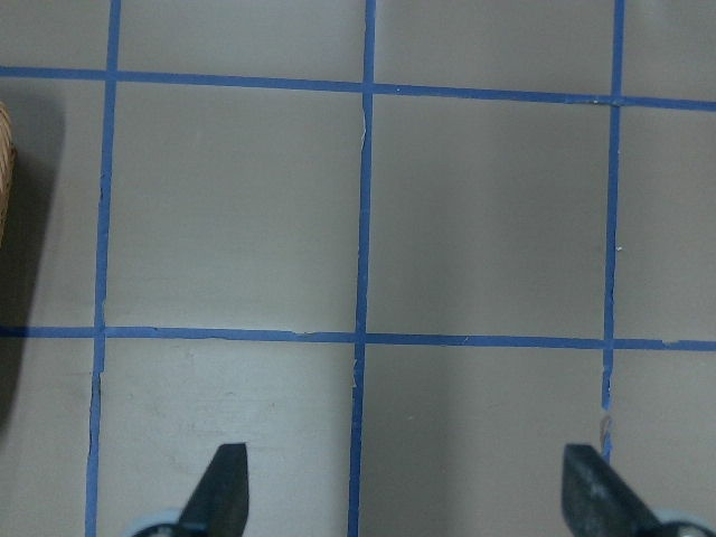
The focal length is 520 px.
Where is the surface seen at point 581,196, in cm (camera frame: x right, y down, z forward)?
(21.3, -7.0, 50.5)

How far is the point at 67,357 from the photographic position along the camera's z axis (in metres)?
0.477

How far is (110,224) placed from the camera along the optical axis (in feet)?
1.583

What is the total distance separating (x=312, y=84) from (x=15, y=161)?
0.939 feet

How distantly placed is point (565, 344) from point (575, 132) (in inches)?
8.14

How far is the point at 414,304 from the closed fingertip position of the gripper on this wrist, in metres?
0.338

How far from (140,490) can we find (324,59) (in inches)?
17.34

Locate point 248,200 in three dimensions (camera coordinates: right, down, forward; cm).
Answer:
(-10.8, -6.3, 49.0)

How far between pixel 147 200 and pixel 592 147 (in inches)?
16.98

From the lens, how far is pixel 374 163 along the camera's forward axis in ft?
1.629

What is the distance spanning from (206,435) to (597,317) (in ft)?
1.281

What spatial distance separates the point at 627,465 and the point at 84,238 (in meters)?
0.561

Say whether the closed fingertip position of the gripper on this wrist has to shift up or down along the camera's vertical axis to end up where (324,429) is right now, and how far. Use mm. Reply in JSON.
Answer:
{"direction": "down", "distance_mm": 94}

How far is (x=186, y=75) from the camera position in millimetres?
490

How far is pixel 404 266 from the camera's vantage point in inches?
19.51

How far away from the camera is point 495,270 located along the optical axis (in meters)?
0.500

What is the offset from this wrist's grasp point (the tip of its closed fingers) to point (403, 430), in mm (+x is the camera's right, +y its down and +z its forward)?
(26, 96, 331)

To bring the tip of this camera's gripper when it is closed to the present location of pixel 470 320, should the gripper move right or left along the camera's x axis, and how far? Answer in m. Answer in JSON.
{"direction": "right", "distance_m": 0.091}

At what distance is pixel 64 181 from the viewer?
48.1cm

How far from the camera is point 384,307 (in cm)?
49.4

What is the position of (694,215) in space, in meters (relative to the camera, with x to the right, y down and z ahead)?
(0.328, -0.052, 0.511)

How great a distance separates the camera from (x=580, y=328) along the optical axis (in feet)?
1.648
